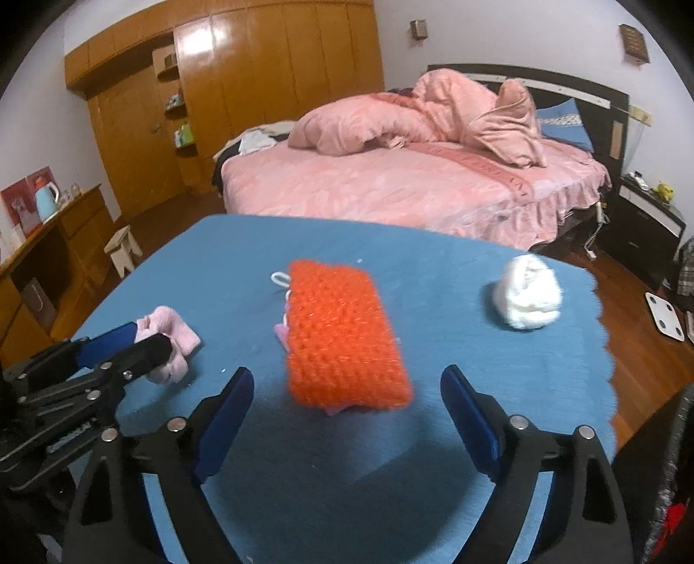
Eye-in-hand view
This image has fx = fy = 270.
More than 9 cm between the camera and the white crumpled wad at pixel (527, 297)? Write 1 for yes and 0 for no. 1
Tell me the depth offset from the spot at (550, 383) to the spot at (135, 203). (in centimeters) by 226.9 cm
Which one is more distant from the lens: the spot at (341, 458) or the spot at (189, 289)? the spot at (189, 289)
